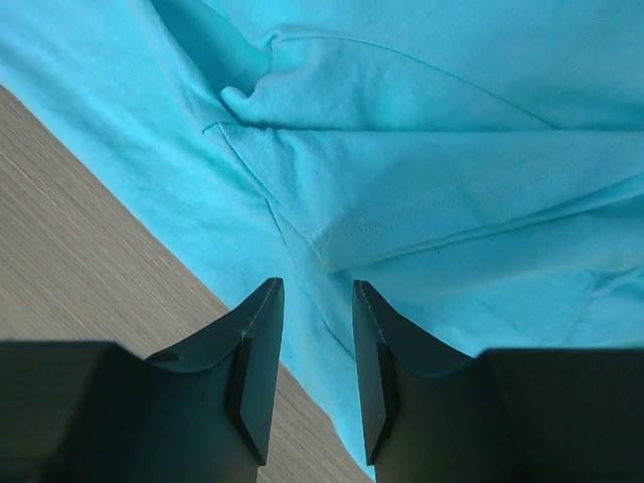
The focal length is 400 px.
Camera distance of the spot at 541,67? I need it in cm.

Around 15.1 cm.

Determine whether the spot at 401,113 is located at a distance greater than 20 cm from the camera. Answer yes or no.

No.

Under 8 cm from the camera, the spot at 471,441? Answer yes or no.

Yes.

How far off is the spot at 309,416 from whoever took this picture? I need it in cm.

Around 21.9 cm.

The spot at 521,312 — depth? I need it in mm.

Around 175 mm.

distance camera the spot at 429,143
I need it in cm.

Around 16.2 cm.

